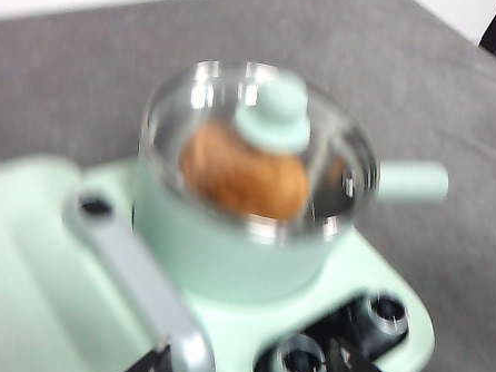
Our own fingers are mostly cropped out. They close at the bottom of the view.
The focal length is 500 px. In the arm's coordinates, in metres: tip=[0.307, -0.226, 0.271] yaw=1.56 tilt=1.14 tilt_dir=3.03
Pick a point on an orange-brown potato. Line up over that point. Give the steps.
Orange-brown potato: at (244, 169)
Going straight down, the gripper lands: below the picture
Gap right in the picture: about 0.014 m
Gap up in the picture: about 0.193 m
Picture right, in the arm's axes = (cos(yaw), sin(yaw)) = (cos(1.56), sin(1.56)) = (0.011, 1.000)
Picture up, in the arm's axes = (-sin(yaw), cos(yaw)) = (-1.000, 0.011)
Move = gap right * picture right + gap up * picture up = 0.014 * (0.011, 1.000) + 0.193 * (-1.000, 0.011) = (-0.193, 0.016) m
New position = tip + move = (0.307, -0.226) + (-0.193, 0.016) = (0.114, -0.210) m
Length of the move = sqrt((-0.193)^2 + 0.016^2) = 0.194 m
Lined up already (within 0.02 m)? 0.194 >= 0.02, so no
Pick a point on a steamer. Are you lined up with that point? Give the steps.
Steamer: at (220, 260)
Going straight down, the gripper lands: below the picture
Gap right in the picture: about 0.005 m
Gap up in the picture: about 0.139 m
Picture right, in the arm's axes = (cos(yaw), sin(yaw)) = (cos(1.56), sin(1.56)) = (0.011, 1.000)
Picture up, in the arm's axes = (-sin(yaw), cos(yaw)) = (-1.000, 0.011)
Move = gap right * picture right + gap up * picture up = 0.005 * (0.011, 1.000) + 0.139 * (-1.000, 0.011) = (-0.139, 0.007) m
New position = tip + move = (0.307, -0.226) + (-0.139, 0.007) = (0.168, -0.219) m
Length of the move = sqrt((-0.139)^2 + 0.007^2) = 0.139 m
Lined up (within 0.02 m)? 0.139 >= 0.02, so no
